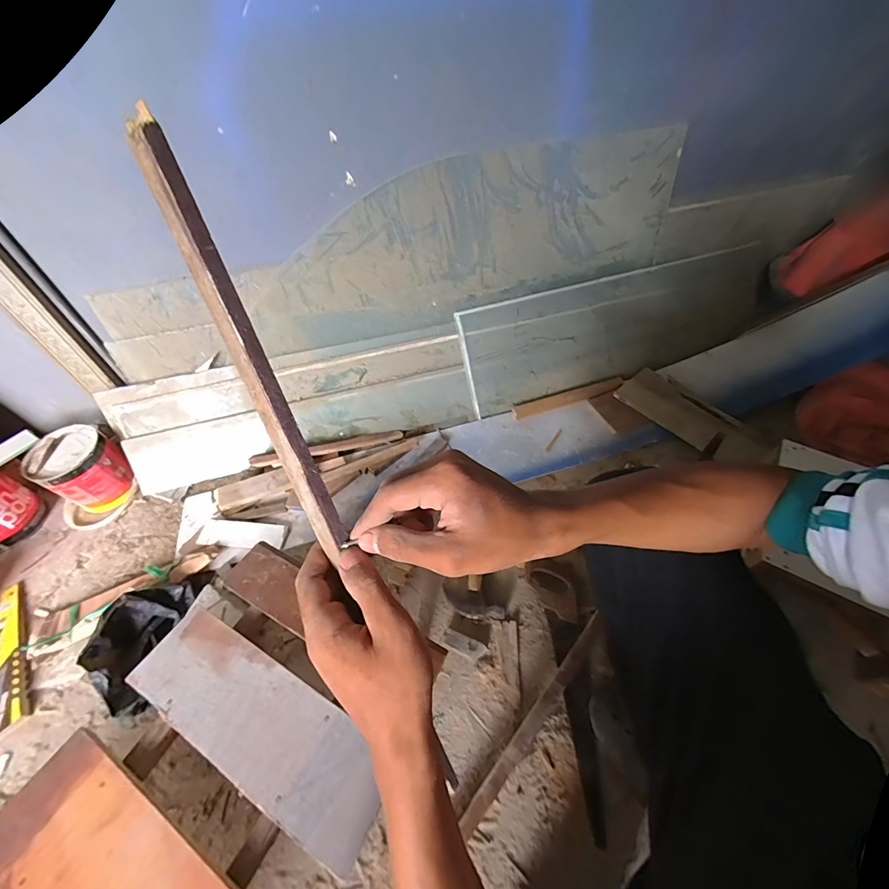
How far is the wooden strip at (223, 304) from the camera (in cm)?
22.2
